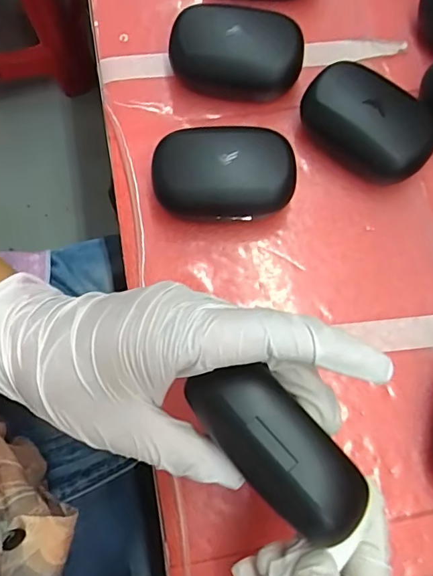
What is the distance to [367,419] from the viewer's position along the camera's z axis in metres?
0.278

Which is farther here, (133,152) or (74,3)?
(74,3)

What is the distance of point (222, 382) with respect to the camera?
7.26 inches

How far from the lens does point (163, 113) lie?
1.088ft

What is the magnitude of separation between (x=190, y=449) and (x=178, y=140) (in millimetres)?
183

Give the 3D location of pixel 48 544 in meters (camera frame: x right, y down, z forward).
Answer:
(-0.079, 0.121, 0.224)

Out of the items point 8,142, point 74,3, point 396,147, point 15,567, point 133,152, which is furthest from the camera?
point 8,142

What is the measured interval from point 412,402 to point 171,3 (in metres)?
0.325

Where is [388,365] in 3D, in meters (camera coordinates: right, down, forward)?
(0.062, 0.028, 0.172)

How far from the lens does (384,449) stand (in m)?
0.273

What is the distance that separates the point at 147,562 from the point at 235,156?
308mm

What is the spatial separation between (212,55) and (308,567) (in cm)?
28.5

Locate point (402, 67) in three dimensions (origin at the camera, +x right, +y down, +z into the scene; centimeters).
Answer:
(13.3, -15.8, 34.7)

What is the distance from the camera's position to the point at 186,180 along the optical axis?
285mm

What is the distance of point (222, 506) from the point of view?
0.267 metres

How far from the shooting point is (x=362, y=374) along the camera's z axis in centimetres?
16.9

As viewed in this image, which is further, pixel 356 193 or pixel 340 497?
pixel 356 193

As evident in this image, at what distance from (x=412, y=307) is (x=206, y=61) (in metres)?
0.202

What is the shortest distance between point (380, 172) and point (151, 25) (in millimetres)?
198

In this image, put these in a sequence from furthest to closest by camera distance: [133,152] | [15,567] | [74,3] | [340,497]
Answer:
[74,3] → [133,152] → [15,567] → [340,497]

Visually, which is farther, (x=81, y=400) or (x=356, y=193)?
(x=356, y=193)

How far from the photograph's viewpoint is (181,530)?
0.860ft

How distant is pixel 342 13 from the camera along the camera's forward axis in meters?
0.357
